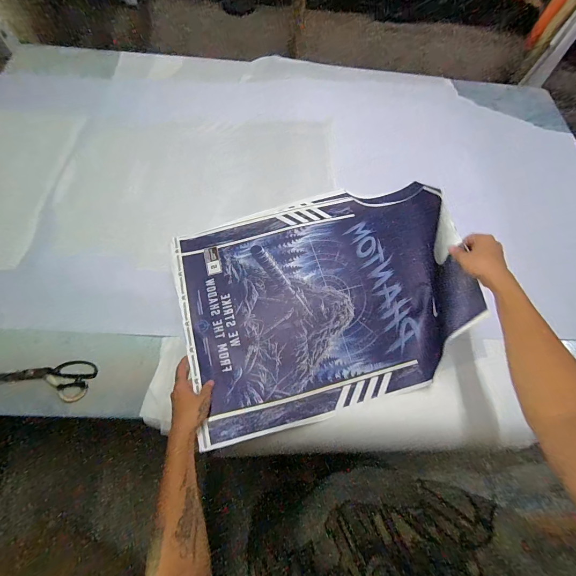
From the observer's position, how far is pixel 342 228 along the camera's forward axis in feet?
2.642

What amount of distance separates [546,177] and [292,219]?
2.910 ft

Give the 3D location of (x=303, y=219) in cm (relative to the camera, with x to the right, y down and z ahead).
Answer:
(4.2, -18.0, 80.5)

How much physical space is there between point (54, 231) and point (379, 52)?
1.626m

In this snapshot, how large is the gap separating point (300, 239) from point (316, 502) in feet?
1.848

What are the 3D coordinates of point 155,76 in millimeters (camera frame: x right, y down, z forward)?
(-493, -789, 1139)

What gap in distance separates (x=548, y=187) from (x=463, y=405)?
0.868m

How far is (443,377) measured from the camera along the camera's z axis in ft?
2.218

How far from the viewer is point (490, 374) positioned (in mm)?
673

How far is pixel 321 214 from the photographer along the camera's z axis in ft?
2.686

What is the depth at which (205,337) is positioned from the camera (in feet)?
2.203

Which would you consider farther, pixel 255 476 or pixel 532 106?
pixel 532 106

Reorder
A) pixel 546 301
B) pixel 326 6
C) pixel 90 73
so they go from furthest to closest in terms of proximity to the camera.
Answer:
pixel 326 6 > pixel 90 73 > pixel 546 301

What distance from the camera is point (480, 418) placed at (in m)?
0.648

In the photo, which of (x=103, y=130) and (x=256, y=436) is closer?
(x=256, y=436)

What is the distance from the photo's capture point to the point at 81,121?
1067mm

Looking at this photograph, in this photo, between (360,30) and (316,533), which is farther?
(360,30)

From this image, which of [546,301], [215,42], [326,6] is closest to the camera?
[546,301]

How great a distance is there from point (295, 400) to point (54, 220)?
32.93 inches

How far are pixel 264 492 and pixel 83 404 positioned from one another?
15.82 inches

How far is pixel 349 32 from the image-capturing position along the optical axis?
4.690 ft

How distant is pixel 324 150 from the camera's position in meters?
0.963

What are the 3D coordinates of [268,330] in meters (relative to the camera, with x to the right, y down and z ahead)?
(-0.043, 0.095, 0.691)
